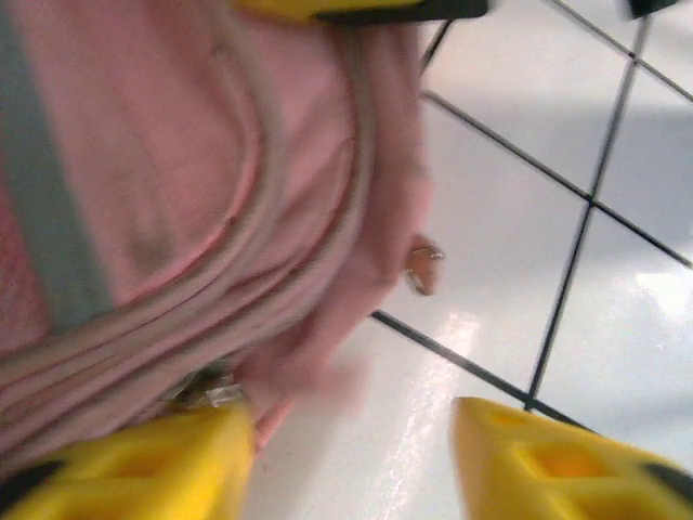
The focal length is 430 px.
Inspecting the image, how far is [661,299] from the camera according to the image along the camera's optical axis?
0.199 m

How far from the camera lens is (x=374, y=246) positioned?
116mm

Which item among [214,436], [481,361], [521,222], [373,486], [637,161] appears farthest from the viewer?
[637,161]

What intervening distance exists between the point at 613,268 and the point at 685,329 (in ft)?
0.152

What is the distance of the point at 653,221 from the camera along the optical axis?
209 mm

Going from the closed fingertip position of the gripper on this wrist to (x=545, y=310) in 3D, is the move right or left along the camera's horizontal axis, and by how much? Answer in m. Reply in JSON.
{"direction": "right", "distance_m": 0.083}

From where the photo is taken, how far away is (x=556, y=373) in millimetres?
174

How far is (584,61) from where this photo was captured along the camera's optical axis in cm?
22.3

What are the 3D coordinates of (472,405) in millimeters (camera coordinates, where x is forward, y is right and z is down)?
(85, 26, 29)

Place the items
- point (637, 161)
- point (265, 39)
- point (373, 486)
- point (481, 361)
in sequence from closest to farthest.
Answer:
point (265, 39) < point (373, 486) < point (481, 361) < point (637, 161)

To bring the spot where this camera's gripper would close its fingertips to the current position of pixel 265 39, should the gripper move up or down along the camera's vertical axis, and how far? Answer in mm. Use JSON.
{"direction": "up", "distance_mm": 82}

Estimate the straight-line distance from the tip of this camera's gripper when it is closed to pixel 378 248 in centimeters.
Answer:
4.5

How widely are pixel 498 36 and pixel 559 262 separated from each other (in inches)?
4.57

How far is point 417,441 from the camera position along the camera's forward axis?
152mm

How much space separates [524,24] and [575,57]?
0.107 ft

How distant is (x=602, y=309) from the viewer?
0.618ft

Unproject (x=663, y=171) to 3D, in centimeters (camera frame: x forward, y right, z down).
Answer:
(21.9, 16.5, -4.7)

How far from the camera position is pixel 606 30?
23.4cm

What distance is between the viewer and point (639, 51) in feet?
0.778

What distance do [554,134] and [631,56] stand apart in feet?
0.278

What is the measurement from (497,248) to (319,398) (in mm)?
96

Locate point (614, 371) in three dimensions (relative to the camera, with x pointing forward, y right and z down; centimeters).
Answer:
(18.2, 11.6, 4.7)

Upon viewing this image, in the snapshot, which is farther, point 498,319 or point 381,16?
point 498,319

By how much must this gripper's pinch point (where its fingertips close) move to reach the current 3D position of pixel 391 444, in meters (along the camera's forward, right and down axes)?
(0.055, 0.015, 0.029)

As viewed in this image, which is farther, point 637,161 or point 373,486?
point 637,161

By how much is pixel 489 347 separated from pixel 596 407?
0.178 feet

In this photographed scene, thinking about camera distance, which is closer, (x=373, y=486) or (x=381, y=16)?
(x=381, y=16)
